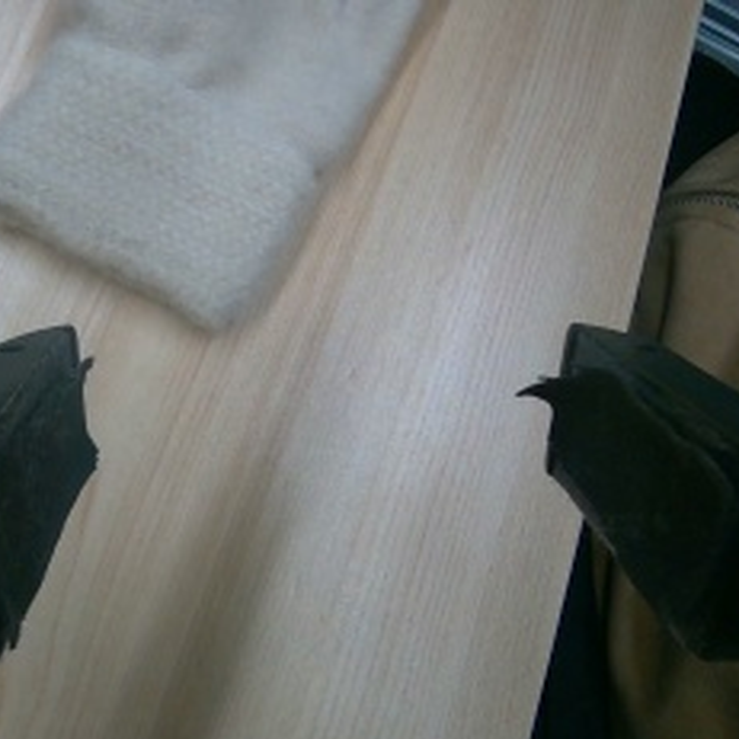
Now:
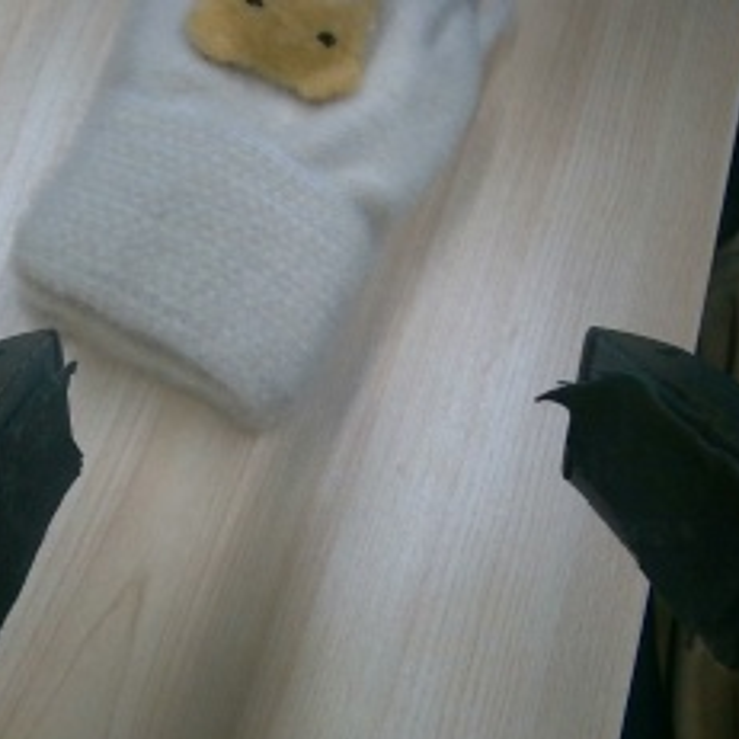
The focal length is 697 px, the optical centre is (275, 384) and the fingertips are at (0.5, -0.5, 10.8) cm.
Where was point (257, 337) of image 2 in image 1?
[216, 267]
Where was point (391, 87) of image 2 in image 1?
out of view
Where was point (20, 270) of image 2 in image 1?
out of view
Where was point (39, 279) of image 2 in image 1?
out of view
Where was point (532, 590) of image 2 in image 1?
[478, 493]
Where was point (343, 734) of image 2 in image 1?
[291, 627]
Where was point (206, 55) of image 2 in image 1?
out of view
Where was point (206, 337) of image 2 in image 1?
[165, 265]
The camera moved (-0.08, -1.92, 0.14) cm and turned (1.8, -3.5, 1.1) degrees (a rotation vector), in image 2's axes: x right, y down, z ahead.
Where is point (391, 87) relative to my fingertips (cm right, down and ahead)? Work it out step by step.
Same point in image 1: out of view, so can't triangulate
Estimated depth ≈ 16.3 cm
Right of the camera = (x - centre x) * depth / focal length = (391 - 275) * 16.3 / 697 = 2.7 cm
Down from the camera = (y - centre y) * depth / focal length = (87 - 384) * 16.3 / 697 = -6.9 cm
From the fingertips = (right, down, depth) - fingertips = (2.7, -6.9, 16.3) - (0.5, -0.5, 10.8) = (2.2, -6.4, 5.5) cm
Is that point where the fingertips would close? no
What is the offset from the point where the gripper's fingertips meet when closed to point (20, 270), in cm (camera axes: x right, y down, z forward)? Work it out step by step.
Same point in image 1: out of view, so can't triangulate
Estimated depth ≈ 16.8 cm
Right of the camera = (x - centre x) * depth / focal length = (20 - 275) * 16.8 / 697 = -6.1 cm
Down from the camera = (y - centre y) * depth / focal length = (270 - 384) * 16.8 / 697 = -2.7 cm
From the fingertips = (right, down, depth) - fingertips = (-6.1, -2.7, 16.8) - (0.5, -0.5, 10.8) = (-6.6, -2.2, 6.0) cm
Is that point where the fingertips would close? no
